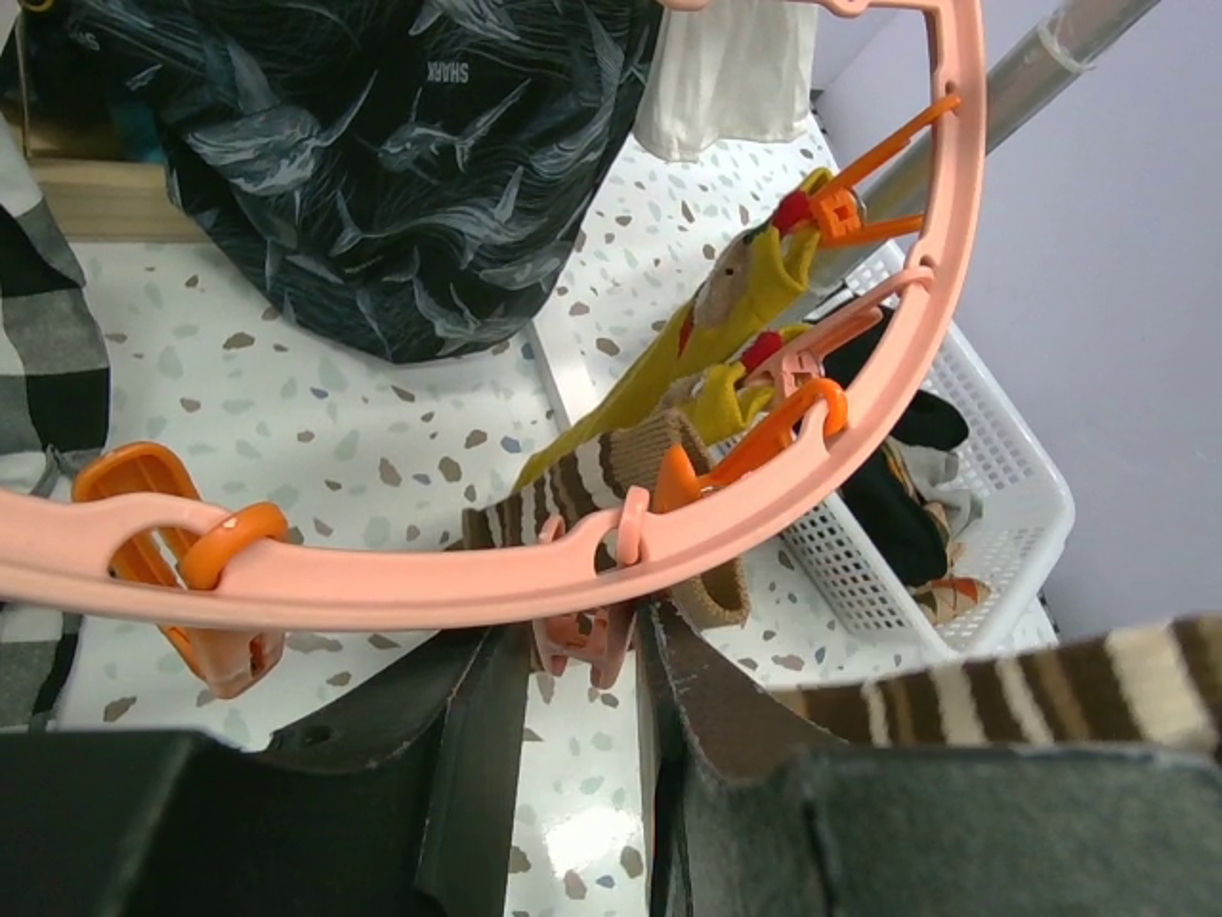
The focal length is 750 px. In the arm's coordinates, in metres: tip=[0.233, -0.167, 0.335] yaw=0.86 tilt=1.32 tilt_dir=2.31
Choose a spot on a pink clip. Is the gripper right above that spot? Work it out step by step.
Pink clip: at (583, 640)
Spot straight below the gripper: (581, 588)
Offset right in the image ≈ 0.001 m
Offset up in the image ≈ -0.009 m
Image right, in the arm's axes = (cos(yaw), sin(yaw)) = (cos(0.86), sin(0.86)) = (0.652, 0.758)
Image up, in the arm's axes = (-sin(yaw), cos(yaw)) = (-0.758, 0.652)
Move = offset right × image right + offset up × image up = 0.001 × (0.652, 0.758) + (-0.009) × (-0.758, 0.652) = (0.007, -0.005) m
Target = tip + move = (0.233, -0.167) + (0.007, -0.005) = (0.240, -0.172) m
Distance to move = √(0.007² + (-0.005)²) = 0.009 m
Lined up (within 0.02 m)? 0.009 < 0.02, so yes
